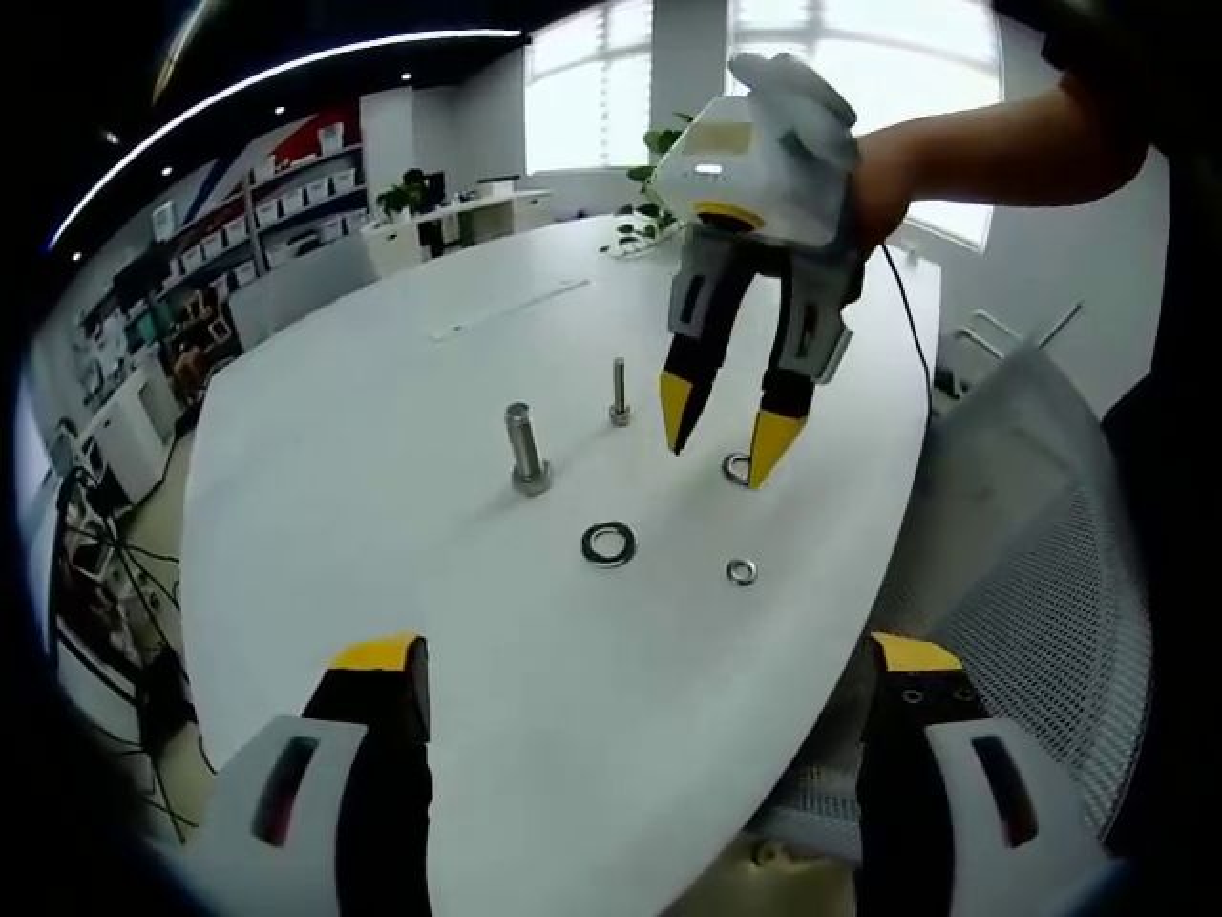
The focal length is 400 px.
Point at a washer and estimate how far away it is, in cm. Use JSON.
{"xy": [621, 530], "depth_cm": 26.3}
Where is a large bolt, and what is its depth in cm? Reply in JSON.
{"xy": [531, 472], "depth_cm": 28.0}
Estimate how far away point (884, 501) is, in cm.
28.3
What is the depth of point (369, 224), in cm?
222.3
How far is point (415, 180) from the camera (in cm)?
217.2
